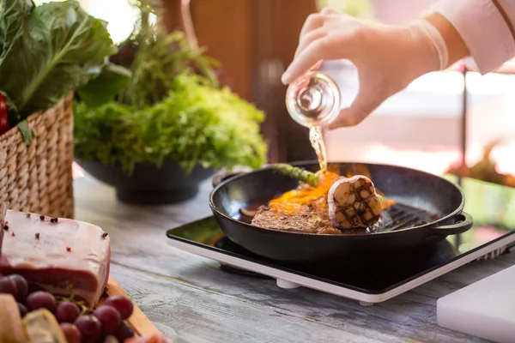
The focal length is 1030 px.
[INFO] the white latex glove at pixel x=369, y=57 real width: 0.12 meters.
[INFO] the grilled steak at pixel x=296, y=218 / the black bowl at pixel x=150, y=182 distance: 0.35 meters.
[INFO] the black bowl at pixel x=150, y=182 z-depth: 1.38 meters.
